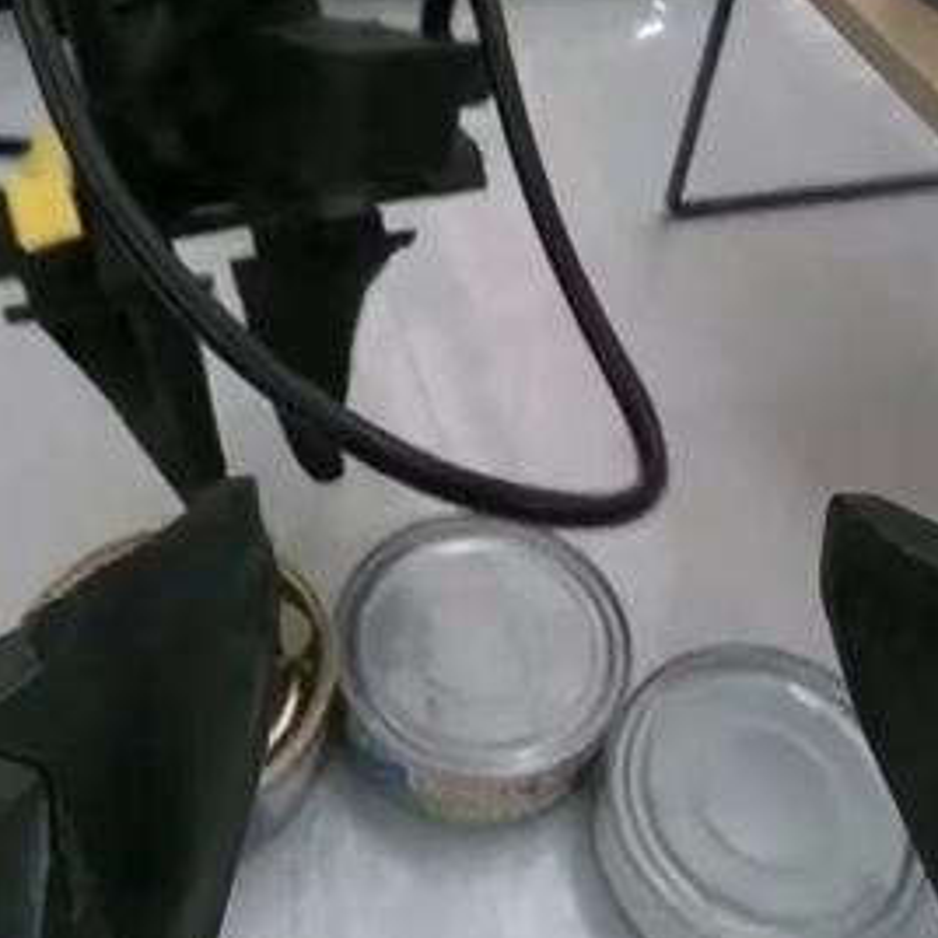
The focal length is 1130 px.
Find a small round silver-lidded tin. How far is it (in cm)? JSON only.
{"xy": [484, 624], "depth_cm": 32.8}
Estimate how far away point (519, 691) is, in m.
0.314
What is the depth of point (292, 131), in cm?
26.2
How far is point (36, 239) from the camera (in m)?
0.240
